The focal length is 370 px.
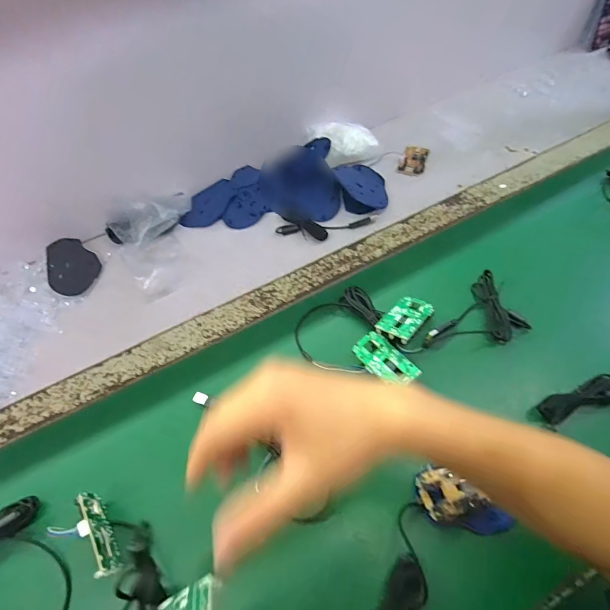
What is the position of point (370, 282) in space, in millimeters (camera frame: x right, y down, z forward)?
(96, -33, 546)

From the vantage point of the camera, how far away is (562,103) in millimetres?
765

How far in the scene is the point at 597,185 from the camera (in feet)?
2.069

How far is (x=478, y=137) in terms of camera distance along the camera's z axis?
715 mm

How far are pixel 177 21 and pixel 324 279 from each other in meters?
0.455

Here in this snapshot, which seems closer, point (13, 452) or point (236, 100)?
point (13, 452)

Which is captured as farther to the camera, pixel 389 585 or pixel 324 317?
pixel 324 317

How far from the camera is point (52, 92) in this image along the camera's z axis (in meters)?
0.569

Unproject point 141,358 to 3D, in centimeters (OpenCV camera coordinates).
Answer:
(-22.0, 7.3, 50.3)

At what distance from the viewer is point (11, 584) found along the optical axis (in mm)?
384

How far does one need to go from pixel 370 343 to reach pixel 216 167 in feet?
1.796

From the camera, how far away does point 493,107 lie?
0.759m

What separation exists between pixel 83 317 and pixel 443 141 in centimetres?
69.1

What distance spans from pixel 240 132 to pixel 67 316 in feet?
1.550

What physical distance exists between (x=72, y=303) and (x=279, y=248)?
323 mm

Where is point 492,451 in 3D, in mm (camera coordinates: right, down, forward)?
(120, 93, 238)

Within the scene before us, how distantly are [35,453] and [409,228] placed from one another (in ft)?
1.944

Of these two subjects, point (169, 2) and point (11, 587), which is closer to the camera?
point (11, 587)

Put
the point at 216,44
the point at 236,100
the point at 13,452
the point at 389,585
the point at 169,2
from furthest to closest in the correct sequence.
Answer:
the point at 236,100 > the point at 216,44 > the point at 169,2 > the point at 13,452 > the point at 389,585

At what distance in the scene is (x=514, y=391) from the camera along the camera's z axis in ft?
1.474

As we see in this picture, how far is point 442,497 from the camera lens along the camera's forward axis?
383 mm

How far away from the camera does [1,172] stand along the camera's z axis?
1.962 ft

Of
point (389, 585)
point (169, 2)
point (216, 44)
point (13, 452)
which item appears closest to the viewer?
point (389, 585)
